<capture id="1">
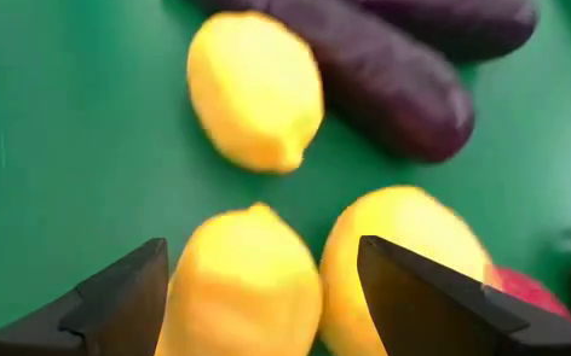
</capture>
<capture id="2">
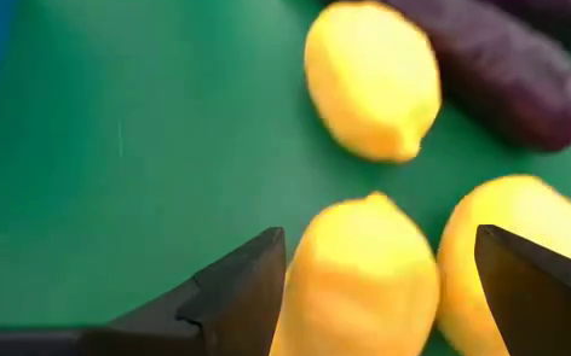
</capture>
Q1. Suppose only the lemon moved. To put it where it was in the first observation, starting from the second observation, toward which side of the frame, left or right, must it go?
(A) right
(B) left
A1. (B) left

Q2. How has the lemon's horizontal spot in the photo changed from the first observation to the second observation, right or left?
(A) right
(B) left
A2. (A) right

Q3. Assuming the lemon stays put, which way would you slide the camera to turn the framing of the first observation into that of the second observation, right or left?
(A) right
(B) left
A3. (B) left

